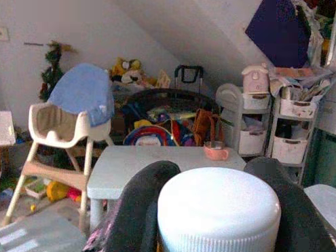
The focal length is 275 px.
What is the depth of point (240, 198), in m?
0.06
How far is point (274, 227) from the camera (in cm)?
6.1
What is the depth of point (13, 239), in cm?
95.9
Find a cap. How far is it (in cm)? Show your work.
Position in the image: (218, 218)
Endpoints: (159, 231), (277, 231)
Span in pixels = 277 − 159 = 118 px
Physical span ≈ 2.7 cm
Depth = focal length × physical span ÷ span in pixels = 275 × 2.7 ÷ 118 = 6.3 cm
